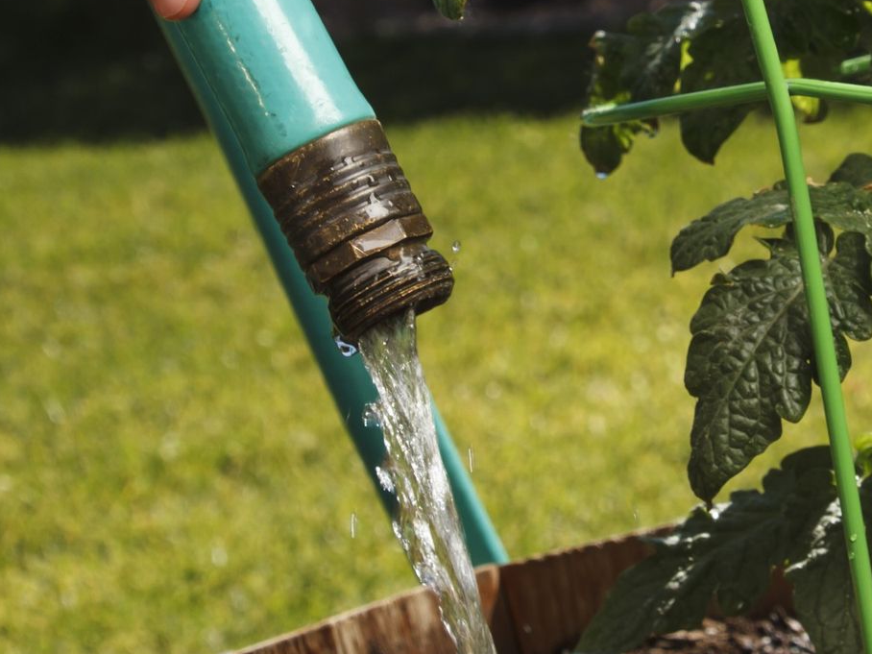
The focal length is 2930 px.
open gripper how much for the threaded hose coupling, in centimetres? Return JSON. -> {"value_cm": 2.9}
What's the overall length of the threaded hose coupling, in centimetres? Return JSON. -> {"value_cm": 4.2}
